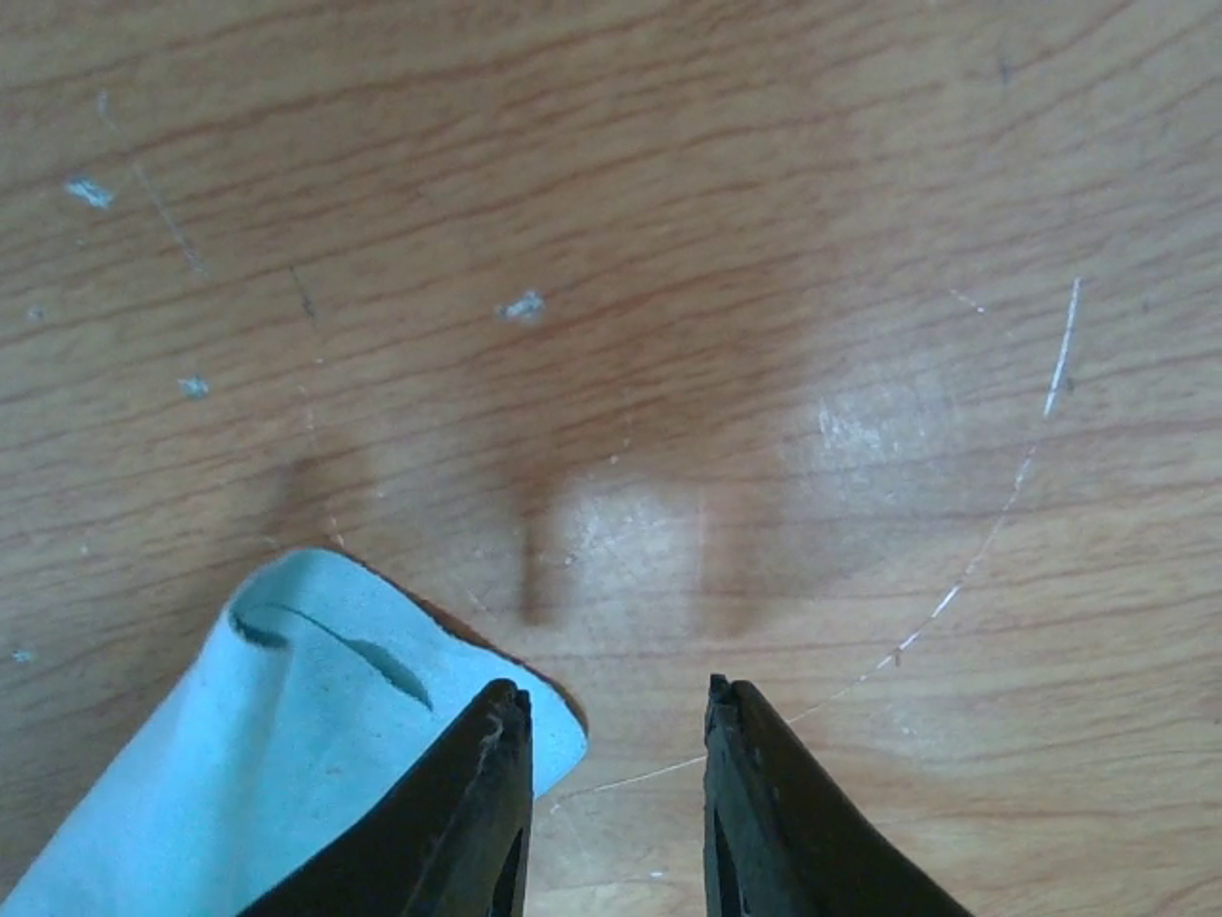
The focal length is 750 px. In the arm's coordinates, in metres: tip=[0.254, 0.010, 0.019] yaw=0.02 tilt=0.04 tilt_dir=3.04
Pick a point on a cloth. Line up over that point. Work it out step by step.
Cloth: pixel (325, 679)
Spot straight below the gripper: (625, 640)
Gap right in the picture ≈ -0.043 m
Gap up in the picture ≈ -0.003 m
Picture right, in the arm's axes = (cos(yaw), sin(yaw)) = (cos(0.02), sin(0.02)) = (1.000, 0.020)
Picture up, in the arm's axes = (-sin(yaw), cos(yaw)) = (-0.020, 1.000)
Move = gap right * picture right + gap up * picture up = -0.043 * (1.000, 0.020) + (-0.003) * (-0.020, 1.000) = (-0.043, -0.004) m
Target = tip + move = (0.254, 0.010) + (-0.043, -0.004) = (0.211, 0.006) m
Length of the move = sqrt((-0.043)^2 + (-0.004)^2) = 0.043 m
Lined up before the move (within 0.02 m)? 0.043 >= 0.02, so no
